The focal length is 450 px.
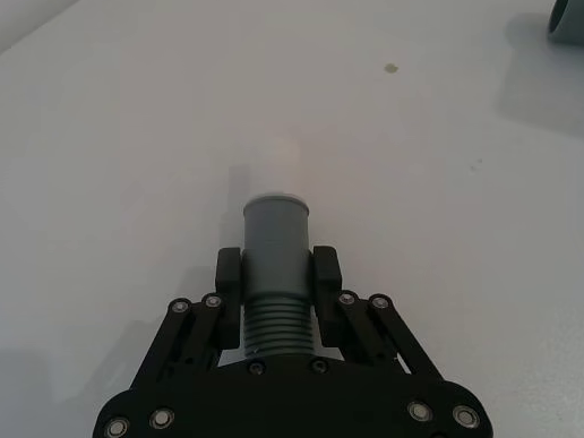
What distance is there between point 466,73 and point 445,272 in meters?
0.108

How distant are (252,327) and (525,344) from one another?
9.9 cm

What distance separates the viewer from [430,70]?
229 millimetres

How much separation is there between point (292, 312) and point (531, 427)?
0.088 m

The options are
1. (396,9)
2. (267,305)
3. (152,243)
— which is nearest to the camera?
(267,305)

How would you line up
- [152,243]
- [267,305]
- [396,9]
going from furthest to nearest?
[396,9], [152,243], [267,305]

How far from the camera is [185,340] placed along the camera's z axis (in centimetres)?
13.7

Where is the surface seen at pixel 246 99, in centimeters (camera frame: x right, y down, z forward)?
(-2.4, -6.2, 22.9)

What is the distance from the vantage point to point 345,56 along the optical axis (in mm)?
238

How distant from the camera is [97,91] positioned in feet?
0.782

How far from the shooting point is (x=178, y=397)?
98 mm

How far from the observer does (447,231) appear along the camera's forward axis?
7.35 inches

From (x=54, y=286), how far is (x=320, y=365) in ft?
0.430

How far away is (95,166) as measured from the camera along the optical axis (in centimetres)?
21.4

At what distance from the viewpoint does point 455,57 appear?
0.232 m

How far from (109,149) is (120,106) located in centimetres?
2.9

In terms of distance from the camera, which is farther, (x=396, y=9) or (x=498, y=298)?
(x=396, y=9)

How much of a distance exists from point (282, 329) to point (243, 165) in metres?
0.091

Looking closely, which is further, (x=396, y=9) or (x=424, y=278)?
(x=396, y=9)

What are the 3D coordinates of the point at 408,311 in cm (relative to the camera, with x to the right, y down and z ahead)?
(4.4, 3.5, 17.2)

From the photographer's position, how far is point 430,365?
0.123 meters

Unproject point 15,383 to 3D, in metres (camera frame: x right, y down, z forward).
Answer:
(-0.107, 0.064, 0.166)

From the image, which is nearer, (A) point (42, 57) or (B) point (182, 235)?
(B) point (182, 235)
